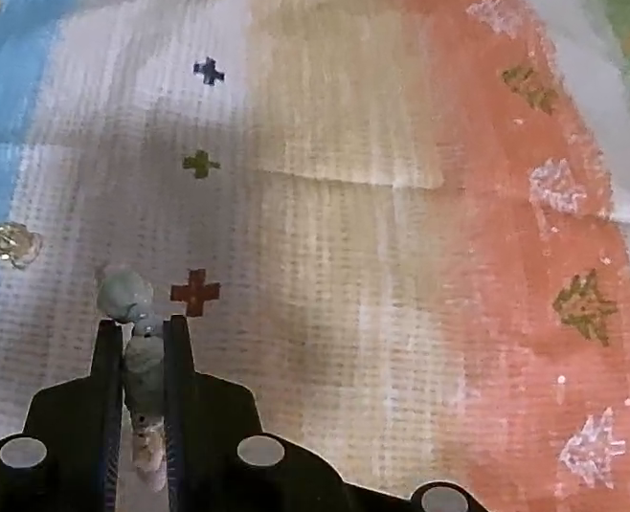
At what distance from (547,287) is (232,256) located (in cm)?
15.1

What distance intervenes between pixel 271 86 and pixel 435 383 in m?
0.159

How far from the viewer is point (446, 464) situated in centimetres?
22.2

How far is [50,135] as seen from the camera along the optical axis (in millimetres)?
245

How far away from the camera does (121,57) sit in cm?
27.0

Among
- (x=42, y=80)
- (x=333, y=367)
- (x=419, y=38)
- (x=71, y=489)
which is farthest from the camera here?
(x=419, y=38)

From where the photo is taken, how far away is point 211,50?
0.930 ft

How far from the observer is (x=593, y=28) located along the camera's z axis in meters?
0.387

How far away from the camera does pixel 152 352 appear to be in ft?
0.380

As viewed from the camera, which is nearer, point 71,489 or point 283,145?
point 71,489

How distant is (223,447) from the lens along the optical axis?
85 millimetres

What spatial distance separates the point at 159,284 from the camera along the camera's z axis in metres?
0.226

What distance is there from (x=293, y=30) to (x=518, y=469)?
0.804 feet

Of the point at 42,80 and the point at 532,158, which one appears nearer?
the point at 42,80

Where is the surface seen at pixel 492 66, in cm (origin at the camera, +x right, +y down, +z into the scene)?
(11.1, -10.8, 33.1)

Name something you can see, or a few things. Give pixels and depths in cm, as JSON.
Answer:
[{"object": "striped cloth", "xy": [345, 54], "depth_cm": 30.5}]

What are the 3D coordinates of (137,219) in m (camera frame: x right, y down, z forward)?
(-0.073, -0.015, 0.236)

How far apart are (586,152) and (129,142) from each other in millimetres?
255
